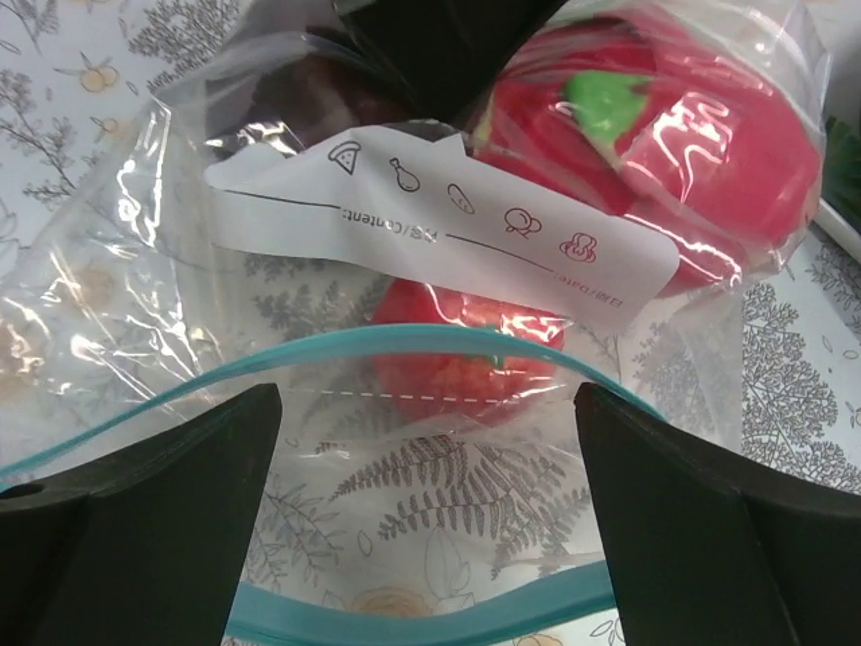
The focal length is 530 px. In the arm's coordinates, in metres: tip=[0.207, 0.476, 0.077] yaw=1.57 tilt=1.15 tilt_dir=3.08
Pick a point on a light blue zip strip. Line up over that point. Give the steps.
Light blue zip strip: pixel (264, 618)
Going straight down, the gripper lands at: (407, 419)
Gap right in the image: about -0.048 m
Gap up in the image: about -0.069 m
Image right, in the arm's axes = (cos(yaw), sin(yaw)) = (cos(1.57), sin(1.57)) = (0.001, 1.000)
Image up, in the arm's axes = (-sin(yaw), cos(yaw)) = (-1.000, 0.001)
Move = gap right * image right + gap up * image up = -0.048 * (0.001, 1.000) + (-0.069) * (-1.000, 0.001) = (0.069, -0.048) m
Target = tip + move = (0.207, 0.476) + (0.069, -0.048) = (0.276, 0.428) m
Distance to move = sqrt(0.069^2 + (-0.048)^2) = 0.084 m
Already lined up (within 0.02 m)? 0.084 >= 0.02, so no
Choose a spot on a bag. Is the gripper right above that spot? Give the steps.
Bag: pixel (288, 228)
Going straight down, the gripper lands at: (407, 419)
Gap right in the image: about -0.039 m
Gap up in the image: about 0.042 m
Image right, in the arm's axes = (cos(yaw), sin(yaw)) = (cos(1.57), sin(1.57)) = (0.001, 1.000)
Image up, in the arm's axes = (-sin(yaw), cos(yaw)) = (-1.000, 0.001)
Move = gap right * image right + gap up * image up = -0.039 * (0.001, 1.000) + 0.042 * (-1.000, 0.001) = (-0.042, -0.039) m
Target = tip + move = (0.207, 0.476) + (-0.042, -0.039) = (0.165, 0.437) m
Distance to move = sqrt((-0.042)^2 + (-0.039)^2) = 0.057 m
Lined up (within 0.02 m)? 0.057 >= 0.02, so no
